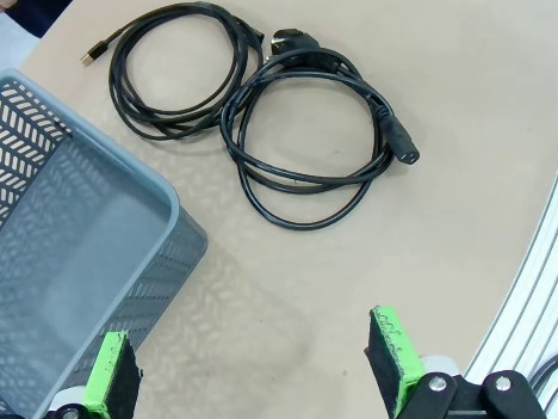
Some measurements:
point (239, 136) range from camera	15.7 in
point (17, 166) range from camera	15.0 in
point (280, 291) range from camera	14.7 in
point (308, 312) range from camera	14.5 in
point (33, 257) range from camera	15.6 in
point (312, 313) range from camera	14.5 in
